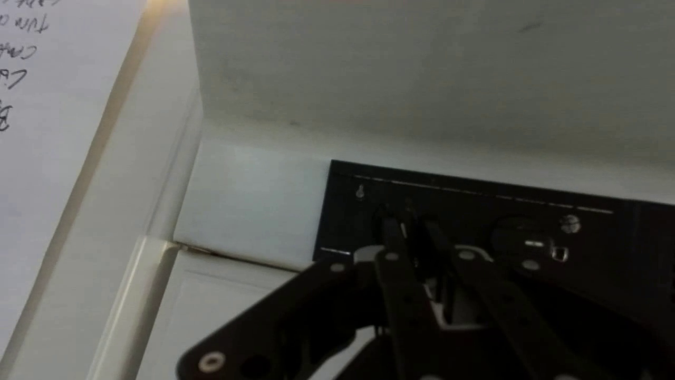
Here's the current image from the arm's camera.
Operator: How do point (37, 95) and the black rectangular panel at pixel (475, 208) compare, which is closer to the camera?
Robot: Closer: the black rectangular panel at pixel (475, 208)
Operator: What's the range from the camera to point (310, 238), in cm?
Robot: Looks like 19.0 cm.
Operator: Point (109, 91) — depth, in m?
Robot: Point (109, 91) sits about 0.250 m away.
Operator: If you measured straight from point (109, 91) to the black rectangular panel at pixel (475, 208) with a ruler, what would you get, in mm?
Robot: ~235 mm
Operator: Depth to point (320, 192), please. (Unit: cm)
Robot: 19.2 cm.
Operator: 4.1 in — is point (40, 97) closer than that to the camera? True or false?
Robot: False
